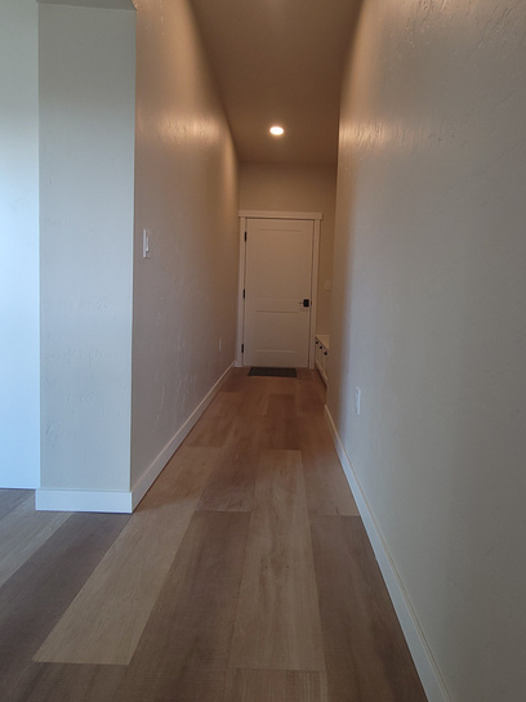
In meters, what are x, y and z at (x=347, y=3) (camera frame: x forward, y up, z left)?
(2.28, 2.10, -0.51)

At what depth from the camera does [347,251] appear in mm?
2559

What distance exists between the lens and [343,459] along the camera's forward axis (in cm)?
233

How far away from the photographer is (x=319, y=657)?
1.11m

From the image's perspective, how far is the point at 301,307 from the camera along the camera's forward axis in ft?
18.4

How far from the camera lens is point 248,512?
6.06ft

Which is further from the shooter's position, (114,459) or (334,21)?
(334,21)

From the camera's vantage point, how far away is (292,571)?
145 centimetres

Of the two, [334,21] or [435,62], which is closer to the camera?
[435,62]

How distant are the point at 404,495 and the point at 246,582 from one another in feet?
1.96

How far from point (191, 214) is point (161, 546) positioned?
6.54 ft

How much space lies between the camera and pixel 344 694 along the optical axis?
101 cm

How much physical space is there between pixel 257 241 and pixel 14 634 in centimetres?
489

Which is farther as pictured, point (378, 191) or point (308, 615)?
point (378, 191)

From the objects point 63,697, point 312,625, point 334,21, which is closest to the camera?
point 63,697

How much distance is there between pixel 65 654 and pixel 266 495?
1023 millimetres

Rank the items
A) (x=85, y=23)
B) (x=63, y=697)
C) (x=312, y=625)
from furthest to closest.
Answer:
(x=85, y=23) → (x=312, y=625) → (x=63, y=697)

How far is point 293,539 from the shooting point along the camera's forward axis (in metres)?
1.65

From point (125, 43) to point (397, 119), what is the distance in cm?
116

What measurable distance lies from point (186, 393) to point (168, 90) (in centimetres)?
182

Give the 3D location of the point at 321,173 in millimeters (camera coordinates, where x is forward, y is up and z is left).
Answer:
(5351, 2448, -813)

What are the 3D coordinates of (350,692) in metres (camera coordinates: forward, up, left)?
(1.02, -0.81, -0.21)

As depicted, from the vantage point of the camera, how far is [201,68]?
2.78 metres
